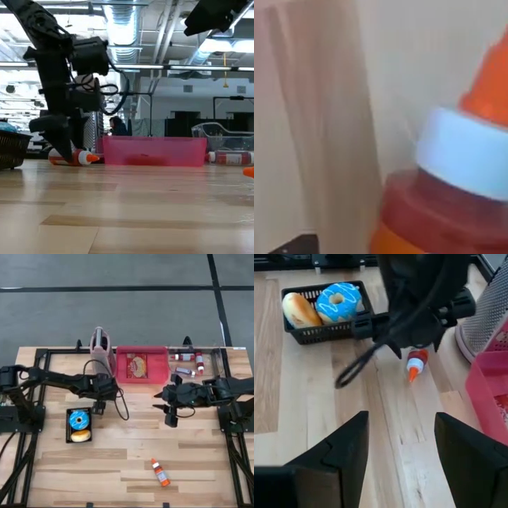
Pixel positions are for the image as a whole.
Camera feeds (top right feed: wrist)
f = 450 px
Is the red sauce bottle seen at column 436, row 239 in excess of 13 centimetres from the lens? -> No.
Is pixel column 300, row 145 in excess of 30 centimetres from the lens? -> No.
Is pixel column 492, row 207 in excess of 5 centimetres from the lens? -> Yes.
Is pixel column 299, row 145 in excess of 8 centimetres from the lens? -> Yes.
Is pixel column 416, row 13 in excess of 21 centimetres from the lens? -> No.
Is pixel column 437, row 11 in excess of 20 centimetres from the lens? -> No.
